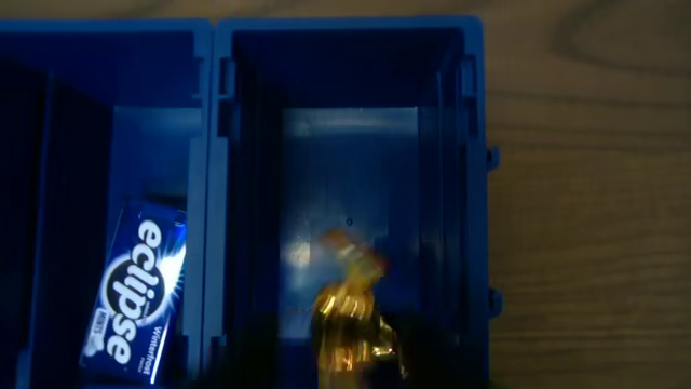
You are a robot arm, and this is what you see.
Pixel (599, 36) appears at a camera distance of 0.22 m.
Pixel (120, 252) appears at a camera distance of 0.18 m.
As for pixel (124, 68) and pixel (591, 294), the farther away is pixel (591, 294).
